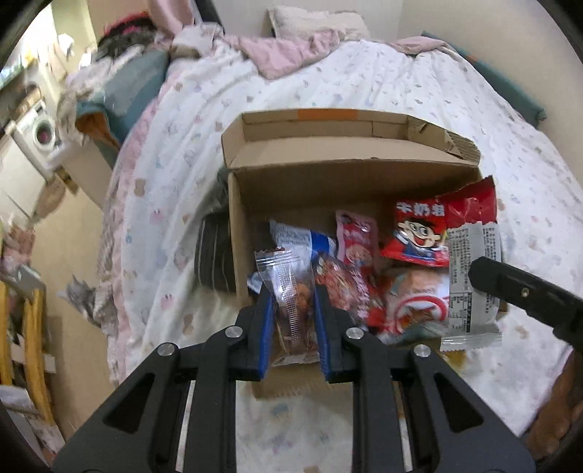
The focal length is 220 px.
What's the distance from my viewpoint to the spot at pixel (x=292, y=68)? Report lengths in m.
0.547 m

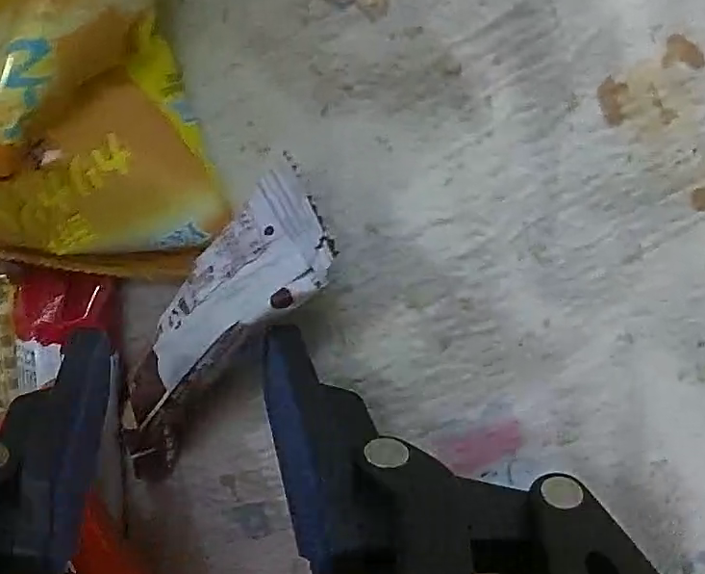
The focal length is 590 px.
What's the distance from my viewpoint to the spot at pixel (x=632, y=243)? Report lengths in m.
0.100 m

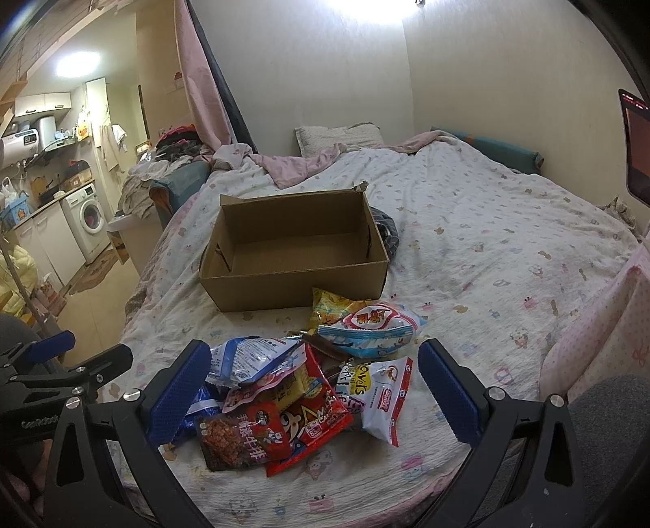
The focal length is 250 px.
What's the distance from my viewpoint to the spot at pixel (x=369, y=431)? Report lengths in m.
0.176 m

